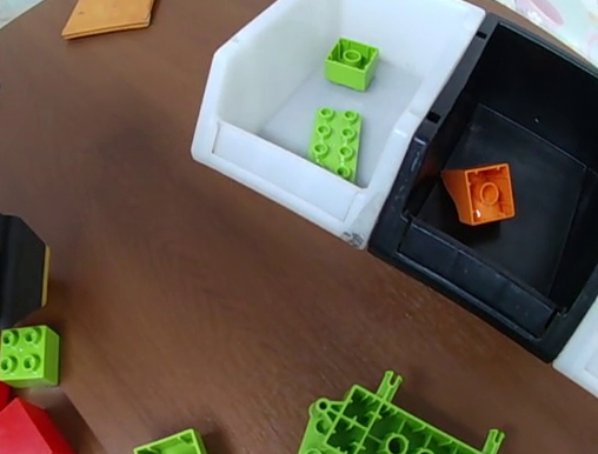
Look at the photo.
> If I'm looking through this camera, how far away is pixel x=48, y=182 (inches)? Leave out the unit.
13
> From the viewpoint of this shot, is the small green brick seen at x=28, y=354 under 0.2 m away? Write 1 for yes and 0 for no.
0
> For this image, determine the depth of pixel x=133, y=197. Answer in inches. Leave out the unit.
12
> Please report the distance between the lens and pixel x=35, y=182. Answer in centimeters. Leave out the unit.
33
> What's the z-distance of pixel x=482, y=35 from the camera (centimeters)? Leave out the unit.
27
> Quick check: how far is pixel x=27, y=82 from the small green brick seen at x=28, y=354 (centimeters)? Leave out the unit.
27
